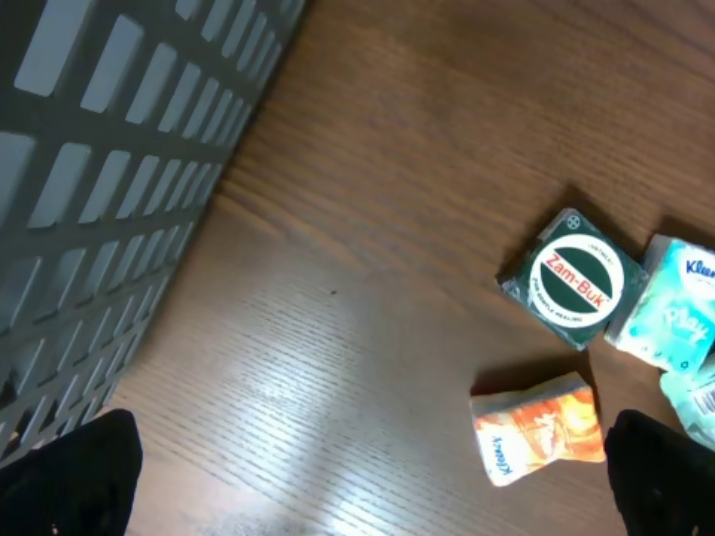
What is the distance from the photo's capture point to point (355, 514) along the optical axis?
1.119 ft

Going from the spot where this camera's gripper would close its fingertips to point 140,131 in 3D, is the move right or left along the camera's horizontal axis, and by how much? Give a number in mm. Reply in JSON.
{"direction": "left", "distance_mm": 75}

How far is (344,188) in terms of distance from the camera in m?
0.317

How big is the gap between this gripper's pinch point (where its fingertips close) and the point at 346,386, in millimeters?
241

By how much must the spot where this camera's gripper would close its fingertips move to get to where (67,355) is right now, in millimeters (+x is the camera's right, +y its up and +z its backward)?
(-121, -2, -106)

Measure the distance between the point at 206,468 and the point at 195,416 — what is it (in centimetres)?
3.9

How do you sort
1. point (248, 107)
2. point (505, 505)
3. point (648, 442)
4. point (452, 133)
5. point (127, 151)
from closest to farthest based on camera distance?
point (648, 442) < point (127, 151) < point (248, 107) < point (452, 133) < point (505, 505)

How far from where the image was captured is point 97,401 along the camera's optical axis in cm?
28.2

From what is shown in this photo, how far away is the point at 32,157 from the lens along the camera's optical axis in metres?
0.118

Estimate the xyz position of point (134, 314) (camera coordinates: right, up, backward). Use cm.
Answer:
(-12.2, -2.6, -26.7)

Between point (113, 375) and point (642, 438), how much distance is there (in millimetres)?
288

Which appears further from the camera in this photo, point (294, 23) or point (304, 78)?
point (304, 78)

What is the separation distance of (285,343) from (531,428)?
166mm

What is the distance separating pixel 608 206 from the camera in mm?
305

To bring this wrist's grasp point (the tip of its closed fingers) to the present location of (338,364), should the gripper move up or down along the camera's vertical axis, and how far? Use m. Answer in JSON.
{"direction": "down", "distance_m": 0.031}

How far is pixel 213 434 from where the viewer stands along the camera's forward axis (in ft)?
1.125

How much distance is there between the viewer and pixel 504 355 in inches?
12.62

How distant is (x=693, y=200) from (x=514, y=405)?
0.568 feet

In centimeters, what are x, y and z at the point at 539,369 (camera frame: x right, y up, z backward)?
(12.2, -6.8, -32.0)

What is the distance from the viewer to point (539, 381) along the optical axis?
1.052 ft

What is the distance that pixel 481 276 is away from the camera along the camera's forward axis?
0.316 m

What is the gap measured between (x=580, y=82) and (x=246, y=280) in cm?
25.0

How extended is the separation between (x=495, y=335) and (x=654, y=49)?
0.204m

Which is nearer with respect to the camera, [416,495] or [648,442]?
[648,442]

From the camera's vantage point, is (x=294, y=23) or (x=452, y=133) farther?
(x=452, y=133)

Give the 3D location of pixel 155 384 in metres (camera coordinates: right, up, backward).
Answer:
(-0.142, -0.082, -0.342)

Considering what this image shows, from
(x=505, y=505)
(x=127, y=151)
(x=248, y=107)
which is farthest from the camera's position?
(x=505, y=505)
